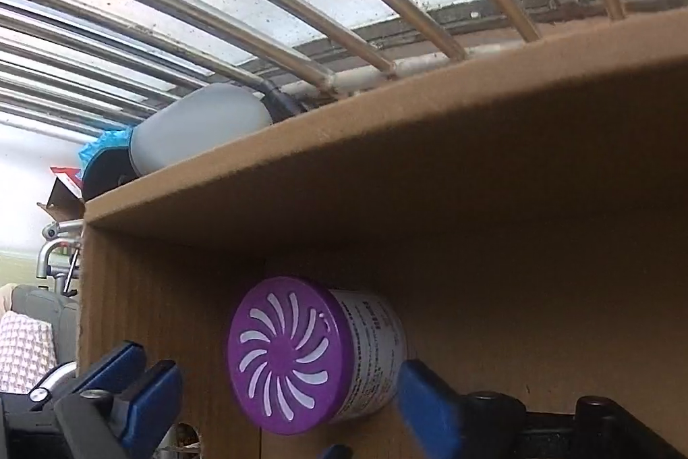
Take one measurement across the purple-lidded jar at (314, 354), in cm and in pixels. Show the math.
Real size ≈ 5.8 cm
Opposite edges: (298, 432), (329, 290)
Size in the image = √((329 - 298)² + (432 - 290)²) = 145 px
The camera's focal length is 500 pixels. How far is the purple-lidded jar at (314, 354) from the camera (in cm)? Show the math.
Distance = focal length × real size / size in the image = 500 × 5.8 / 145 = 20.0 cm
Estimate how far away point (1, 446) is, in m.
0.067
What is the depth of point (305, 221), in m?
0.193
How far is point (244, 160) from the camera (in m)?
0.136
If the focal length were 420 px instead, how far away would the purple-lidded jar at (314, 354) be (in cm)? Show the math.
Distance = focal length × real size / size in the image = 420 × 5.8 / 145 = 16.8 cm
